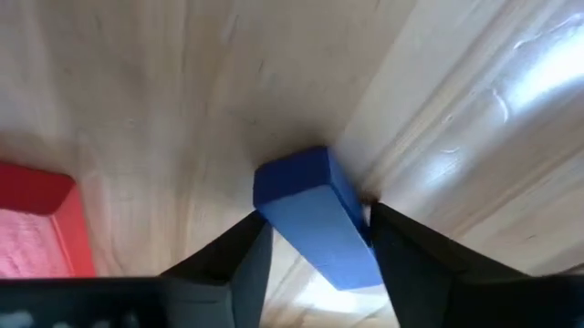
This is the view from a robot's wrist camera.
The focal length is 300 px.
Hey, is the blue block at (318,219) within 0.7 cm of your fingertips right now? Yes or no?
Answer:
no
